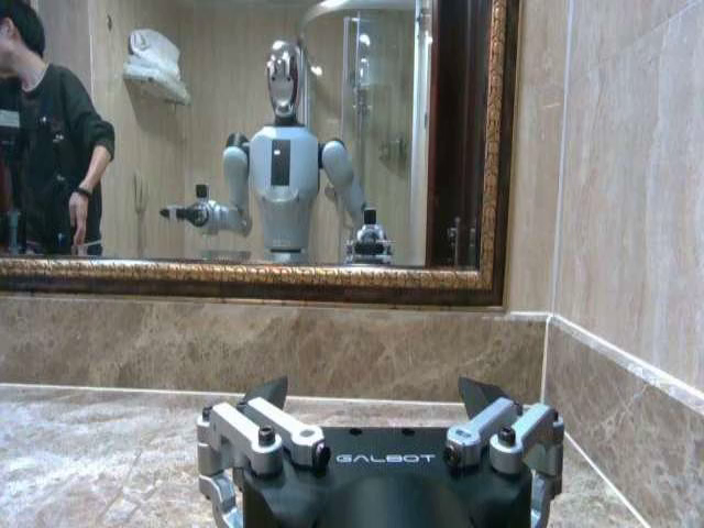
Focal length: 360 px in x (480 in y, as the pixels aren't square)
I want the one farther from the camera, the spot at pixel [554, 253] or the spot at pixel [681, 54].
spot at pixel [554, 253]
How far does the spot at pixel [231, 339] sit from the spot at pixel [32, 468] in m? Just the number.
0.28
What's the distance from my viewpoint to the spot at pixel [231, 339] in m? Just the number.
0.63
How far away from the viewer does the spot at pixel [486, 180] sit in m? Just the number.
0.59
